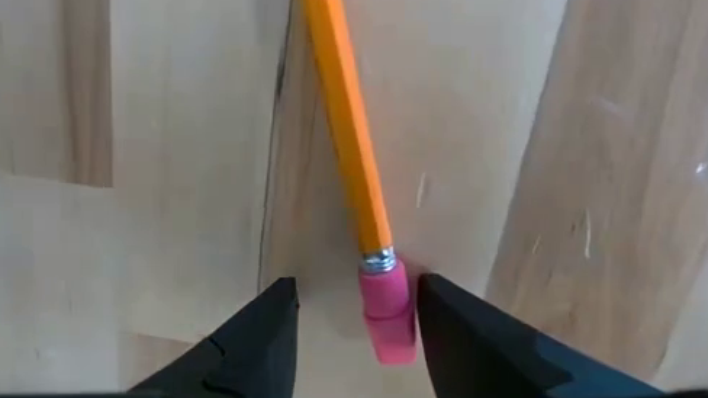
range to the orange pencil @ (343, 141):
0.09 m
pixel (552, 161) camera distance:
0.09 m
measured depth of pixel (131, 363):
0.11 m
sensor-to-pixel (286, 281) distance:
0.10 m
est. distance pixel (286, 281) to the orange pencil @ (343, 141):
0.03 m
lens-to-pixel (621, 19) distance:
0.09 m
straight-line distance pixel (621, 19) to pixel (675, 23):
0.01 m
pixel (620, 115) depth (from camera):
0.09 m
